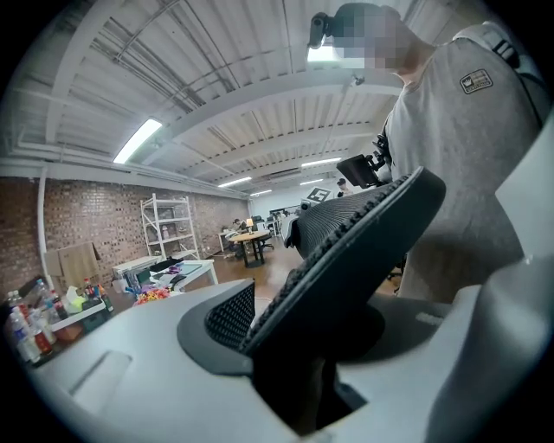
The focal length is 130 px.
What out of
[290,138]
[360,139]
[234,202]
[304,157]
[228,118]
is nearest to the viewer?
[228,118]

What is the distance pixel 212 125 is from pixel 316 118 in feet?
6.890

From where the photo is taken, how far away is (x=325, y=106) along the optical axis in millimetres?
1994

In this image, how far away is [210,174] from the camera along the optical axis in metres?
4.017

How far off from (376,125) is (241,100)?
3147 millimetres

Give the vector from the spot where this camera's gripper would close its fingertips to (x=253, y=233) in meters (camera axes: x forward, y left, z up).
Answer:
(3.061, 0.630, -0.288)

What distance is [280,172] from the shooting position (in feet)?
15.399

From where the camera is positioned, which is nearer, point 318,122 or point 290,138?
point 318,122

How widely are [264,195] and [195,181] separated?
2.468 meters

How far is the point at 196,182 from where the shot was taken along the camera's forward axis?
363.1 centimetres

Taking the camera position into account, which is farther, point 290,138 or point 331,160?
point 331,160

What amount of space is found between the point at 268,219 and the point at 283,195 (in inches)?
43.11

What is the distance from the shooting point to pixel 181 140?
1.761 metres

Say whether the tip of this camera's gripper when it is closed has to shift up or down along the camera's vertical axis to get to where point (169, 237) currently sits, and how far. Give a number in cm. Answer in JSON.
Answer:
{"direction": "down", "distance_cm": 39.4}

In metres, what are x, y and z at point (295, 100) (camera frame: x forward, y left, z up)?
(1.794, -0.298, 2.065)

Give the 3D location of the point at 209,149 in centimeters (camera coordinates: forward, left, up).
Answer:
(277.6, 168.6, 173.3)

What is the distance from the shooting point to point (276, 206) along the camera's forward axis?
4.995 metres

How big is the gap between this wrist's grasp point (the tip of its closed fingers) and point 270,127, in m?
3.156

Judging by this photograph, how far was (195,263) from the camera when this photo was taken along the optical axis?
1271mm

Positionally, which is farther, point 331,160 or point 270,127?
point 331,160

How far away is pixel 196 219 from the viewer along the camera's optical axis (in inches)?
159.07

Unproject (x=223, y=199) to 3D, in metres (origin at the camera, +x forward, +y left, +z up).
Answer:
(5.560, 2.447, 0.897)

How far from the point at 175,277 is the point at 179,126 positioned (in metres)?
2.262

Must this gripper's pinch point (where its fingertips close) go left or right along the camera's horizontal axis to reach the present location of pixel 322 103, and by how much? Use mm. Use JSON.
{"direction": "right", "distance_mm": 815}

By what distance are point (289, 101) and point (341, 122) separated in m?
1.542

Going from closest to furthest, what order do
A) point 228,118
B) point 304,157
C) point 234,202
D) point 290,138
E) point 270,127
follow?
point 228,118 < point 270,127 < point 290,138 < point 304,157 < point 234,202

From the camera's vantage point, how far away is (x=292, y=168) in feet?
14.921
